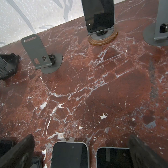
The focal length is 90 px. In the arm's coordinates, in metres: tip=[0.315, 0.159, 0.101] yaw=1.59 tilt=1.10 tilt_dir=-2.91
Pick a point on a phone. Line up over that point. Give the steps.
Phone: at (99, 14)
Where the gripper would land: (98, 144)
Error right in the image ≈ 0.048 m
Error up in the image ≈ 0.246 m
Image right, in the arm's axes = (cos(yaw), sin(yaw)) = (cos(1.59), sin(1.59)) = (-0.019, 1.000)
Image up, in the arm's axes = (-sin(yaw), cos(yaw)) = (-1.000, -0.019)
Move = error right * image right + error up * image up = 0.048 * (-0.019, 1.000) + 0.246 * (-1.000, -0.019) = (-0.247, 0.043) m
Target = tip + move = (0.315, 0.159) + (-0.247, 0.043) = (0.068, 0.202) m
Length of the move = sqrt((-0.247)^2 + 0.043^2) = 0.251 m
Lined up before moving (within 0.02 m)? 0.251 >= 0.02, so no
